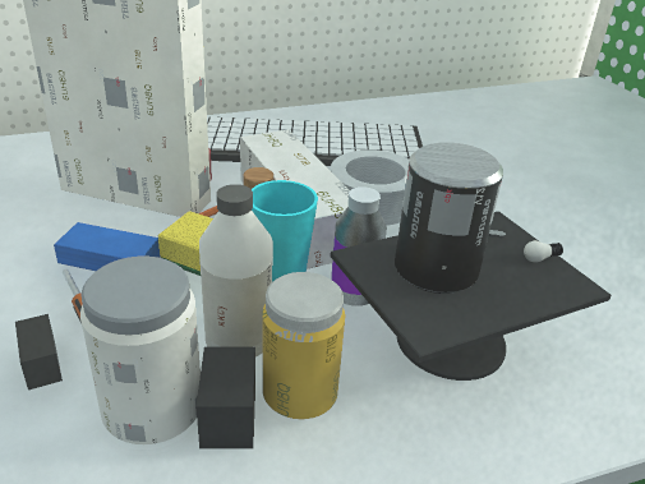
- the block located at 37,351 z distance from camera: 530 mm.
- the surface at 377,7 depth value: 1121 mm.
- shallower of the surface at 190,144 and the jar located at 302,344: The jar located at 302,344.
- depth to the box located at 121,74: 693 mm.
- camera range to the cup located at 286,227: 592 mm.
- depth at the surface at 166,189: 762 mm.
- camera range to the surface at 136,78: 690 mm.
- depth to the surface at 84,174: 789 mm.
